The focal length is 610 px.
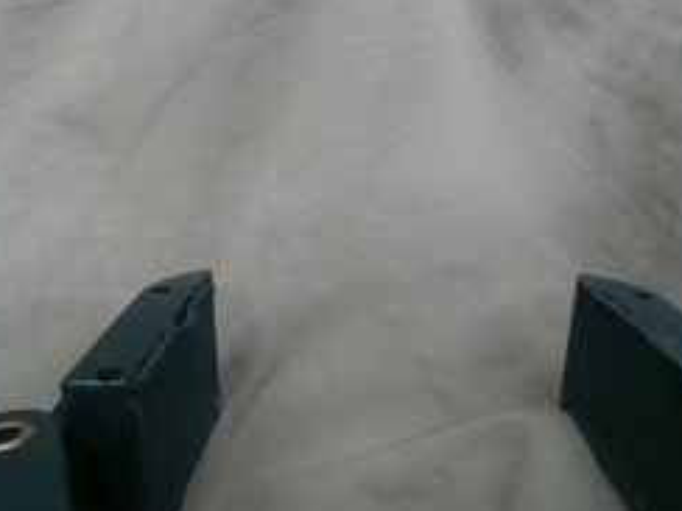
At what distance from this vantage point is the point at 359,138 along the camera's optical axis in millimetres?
142

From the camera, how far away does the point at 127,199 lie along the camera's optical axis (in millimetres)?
136

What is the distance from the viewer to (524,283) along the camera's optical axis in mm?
106

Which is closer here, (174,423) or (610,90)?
(174,423)

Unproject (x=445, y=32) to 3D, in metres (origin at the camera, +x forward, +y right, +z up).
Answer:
(0.159, 0.027, 0.057)

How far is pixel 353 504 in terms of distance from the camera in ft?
0.277

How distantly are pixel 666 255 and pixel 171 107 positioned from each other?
112mm

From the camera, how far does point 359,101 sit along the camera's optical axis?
0.485 feet

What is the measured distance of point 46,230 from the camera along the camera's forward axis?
5.07 inches

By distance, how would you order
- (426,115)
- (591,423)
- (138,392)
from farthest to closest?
(426,115)
(591,423)
(138,392)

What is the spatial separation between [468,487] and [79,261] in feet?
0.296

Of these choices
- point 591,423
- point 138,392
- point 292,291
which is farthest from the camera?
point 292,291

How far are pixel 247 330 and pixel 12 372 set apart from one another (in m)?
0.045

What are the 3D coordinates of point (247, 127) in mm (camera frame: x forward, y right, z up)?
(145, -22, 30)

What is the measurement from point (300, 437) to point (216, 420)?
0.013m

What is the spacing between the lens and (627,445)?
0.081 meters

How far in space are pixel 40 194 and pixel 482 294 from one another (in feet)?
0.317

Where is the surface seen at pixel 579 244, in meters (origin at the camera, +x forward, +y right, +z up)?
(0.115, 0.045, 0.002)

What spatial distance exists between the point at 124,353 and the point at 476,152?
0.311ft

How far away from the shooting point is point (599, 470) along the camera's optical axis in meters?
0.087

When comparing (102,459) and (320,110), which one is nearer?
(102,459)

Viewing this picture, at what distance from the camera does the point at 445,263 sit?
0.115 metres

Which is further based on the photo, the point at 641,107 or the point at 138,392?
the point at 641,107
